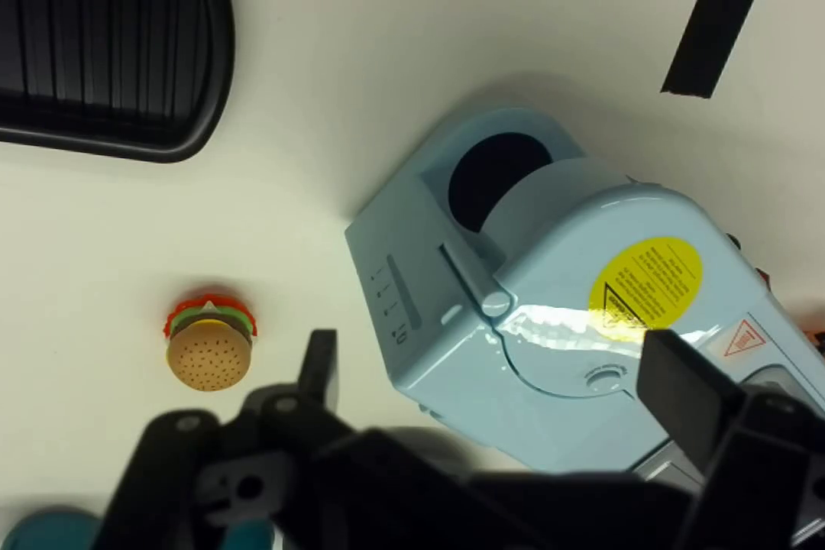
the yellow disc at x=648, y=283 width estimate (centimeters): 6.4
